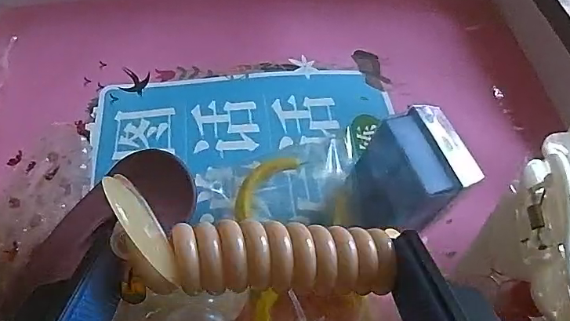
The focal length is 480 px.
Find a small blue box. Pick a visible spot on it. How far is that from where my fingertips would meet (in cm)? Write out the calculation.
Where the fingertips would meet: at (252, 248), depth ~ 13.1 cm
Small blue box: at (413, 165), depth ~ 13.5 cm
Forward = object depth - fingertip depth = 13.5 - 13.1 = 0.4 cm
Right of the fingertips ~ 4.7 cm
Down from the fingertips ~ -2.2 cm
Distance = sqrt(forward**2 + right**2 + down**2) = sqrt(0.4**2 + 4.7**2 + (-2.2)**2) = 5.2 cm
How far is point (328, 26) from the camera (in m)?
0.231
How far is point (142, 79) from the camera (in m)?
0.206
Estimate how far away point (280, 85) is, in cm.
20.4
